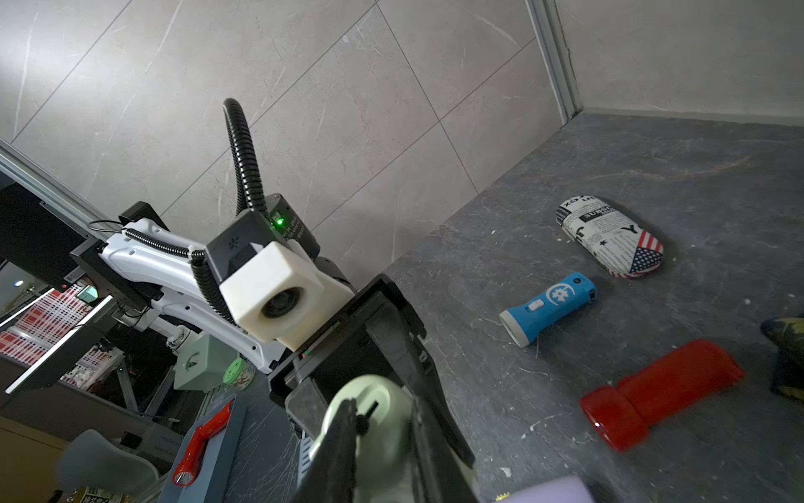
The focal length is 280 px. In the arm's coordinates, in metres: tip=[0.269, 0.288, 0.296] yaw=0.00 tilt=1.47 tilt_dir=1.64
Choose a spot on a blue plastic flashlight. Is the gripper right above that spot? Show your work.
Blue plastic flashlight: at (547, 305)
Spot straight below the gripper: (389, 412)
Error right in the picture ≈ 0.081 m
Error up in the picture ≈ 0.214 m
Picture right, in the arm's axes = (cos(yaw), sin(yaw)) = (cos(0.00), sin(0.00)) = (1.000, 0.000)
Picture up, in the arm's axes = (-sin(yaw), cos(yaw)) = (0.000, 1.000)
Move = error right · picture right + error up · picture up = 0.081 · (1.000, 0.000) + 0.214 · (0.000, 1.000) = (0.081, 0.214) m
New position = tip + move = (0.269, 0.288) + (0.081, 0.214) = (0.350, 0.502) m
Distance to move = √(0.081² + 0.214²) = 0.229 m
Lined up (within 0.02 m)? 0.229 ≥ 0.02, so no
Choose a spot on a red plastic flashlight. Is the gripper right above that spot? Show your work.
Red plastic flashlight: at (660, 392)
Spot straight below the gripper: (389, 412)
Error right in the picture ≈ 0.122 m
Error up in the picture ≈ 0.092 m
Picture right, in the arm's axes = (cos(yaw), sin(yaw)) = (cos(0.00), sin(0.00)) = (1.000, 0.000)
Picture up, in the arm's axes = (-sin(yaw), cos(yaw)) = (0.000, 1.000)
Move = error right · picture right + error up · picture up = 0.122 · (1.000, 0.000) + 0.092 · (0.000, 1.000) = (0.122, 0.092) m
New position = tip + move = (0.269, 0.288) + (0.122, 0.092) = (0.391, 0.380) m
Distance to move = √(0.122² + 0.092²) = 0.153 m
Lined up (within 0.02 m)? 0.153 ≥ 0.02, so no
